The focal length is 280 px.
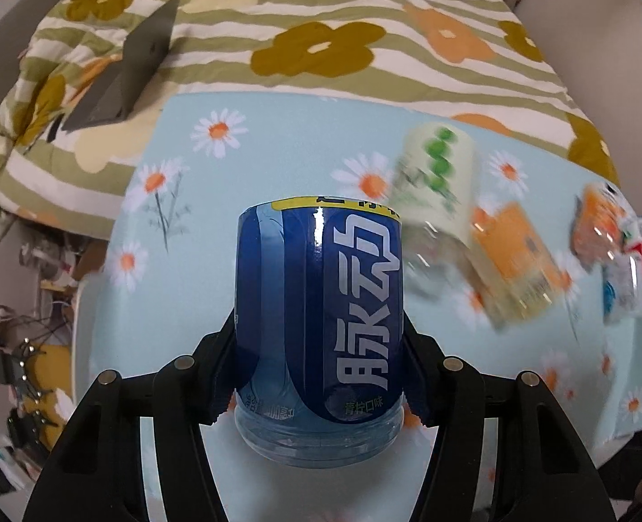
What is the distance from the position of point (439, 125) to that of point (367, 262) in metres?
0.144

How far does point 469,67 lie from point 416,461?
0.787m

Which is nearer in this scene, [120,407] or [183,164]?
[120,407]

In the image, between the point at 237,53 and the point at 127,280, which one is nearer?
the point at 127,280

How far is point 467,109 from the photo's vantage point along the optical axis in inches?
15.82

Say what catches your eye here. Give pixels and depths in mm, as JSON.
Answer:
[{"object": "blue cut-bottle cup", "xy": [319, 323], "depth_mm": 75}, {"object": "daisy tablecloth", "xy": [276, 142], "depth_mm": 219}]

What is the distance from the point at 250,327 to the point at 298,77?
0.524 m

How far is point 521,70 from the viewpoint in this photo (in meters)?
0.508

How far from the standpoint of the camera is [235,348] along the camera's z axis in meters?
0.089

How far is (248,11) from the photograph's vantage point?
0.514m

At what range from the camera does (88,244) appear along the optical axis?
0.661m

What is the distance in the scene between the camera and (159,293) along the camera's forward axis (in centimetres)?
18.8

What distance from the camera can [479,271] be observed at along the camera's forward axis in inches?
7.16

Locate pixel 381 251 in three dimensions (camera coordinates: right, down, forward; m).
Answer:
(0.018, -0.003, 0.083)

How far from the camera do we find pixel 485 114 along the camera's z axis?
15.41 inches

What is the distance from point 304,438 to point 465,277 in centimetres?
18.1

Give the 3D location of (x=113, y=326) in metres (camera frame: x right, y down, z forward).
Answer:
(-0.166, 0.057, 0.174)

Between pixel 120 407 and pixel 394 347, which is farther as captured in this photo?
pixel 394 347
